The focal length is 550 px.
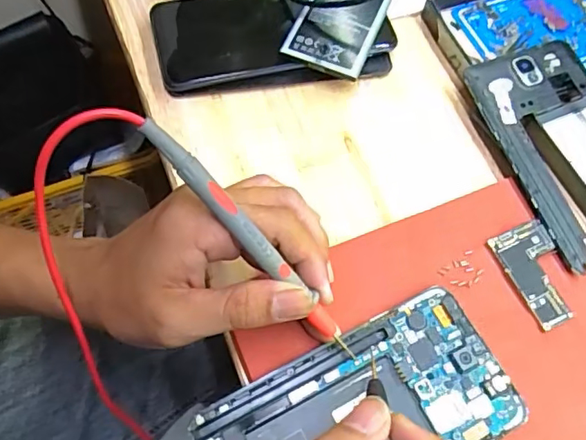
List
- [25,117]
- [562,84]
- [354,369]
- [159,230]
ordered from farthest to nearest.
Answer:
[25,117], [562,84], [354,369], [159,230]

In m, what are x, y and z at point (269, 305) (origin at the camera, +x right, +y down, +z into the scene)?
(-0.010, 0.037, 0.238)

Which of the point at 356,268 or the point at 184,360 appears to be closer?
the point at 356,268

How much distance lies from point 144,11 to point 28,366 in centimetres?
27.1

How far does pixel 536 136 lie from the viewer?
0.34 metres

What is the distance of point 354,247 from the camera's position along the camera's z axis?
30.3 centimetres

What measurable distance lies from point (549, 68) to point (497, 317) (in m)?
0.17

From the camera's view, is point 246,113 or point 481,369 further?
point 246,113

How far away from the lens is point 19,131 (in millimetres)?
981

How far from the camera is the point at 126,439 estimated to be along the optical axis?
0.44m

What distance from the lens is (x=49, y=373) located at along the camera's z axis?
0.41 metres

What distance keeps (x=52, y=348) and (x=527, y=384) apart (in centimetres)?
32.6

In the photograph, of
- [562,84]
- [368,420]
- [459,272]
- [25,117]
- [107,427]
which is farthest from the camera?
[25,117]

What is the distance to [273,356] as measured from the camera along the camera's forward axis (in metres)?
0.28

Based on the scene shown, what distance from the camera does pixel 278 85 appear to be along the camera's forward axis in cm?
36.3

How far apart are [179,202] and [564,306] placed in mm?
209

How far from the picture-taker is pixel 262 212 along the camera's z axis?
246 millimetres

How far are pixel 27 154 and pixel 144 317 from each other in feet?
3.05

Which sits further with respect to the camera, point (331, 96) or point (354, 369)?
point (331, 96)

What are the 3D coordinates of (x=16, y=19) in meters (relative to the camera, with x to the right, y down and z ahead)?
(-0.446, -0.323, 0.883)

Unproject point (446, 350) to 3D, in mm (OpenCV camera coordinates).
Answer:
(77, 65, 275)

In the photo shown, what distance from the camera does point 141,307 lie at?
0.24 m

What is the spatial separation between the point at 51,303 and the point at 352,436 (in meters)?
0.17
